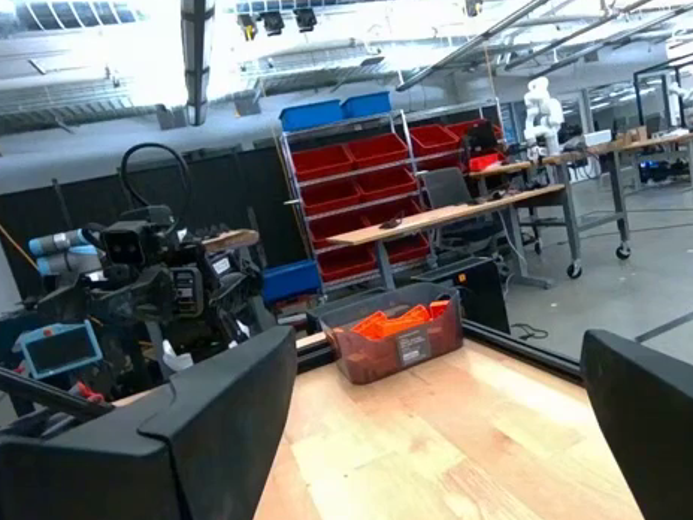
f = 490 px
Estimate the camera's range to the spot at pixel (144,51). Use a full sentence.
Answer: From the viewpoint of this photo, the spot at pixel (144,51) is 13.8 ft away.
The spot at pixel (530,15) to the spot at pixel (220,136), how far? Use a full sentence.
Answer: The direct distance between the spot at pixel (530,15) and the spot at pixel (220,136) works out to 11.4 ft.
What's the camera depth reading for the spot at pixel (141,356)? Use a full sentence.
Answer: The distance from the camera to the spot at pixel (141,356) is 9.2 ft.
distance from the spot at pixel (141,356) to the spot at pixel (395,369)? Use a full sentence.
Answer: From the spot at pixel (141,356) to the spot at pixel (395,369) it is 8.2 ft.
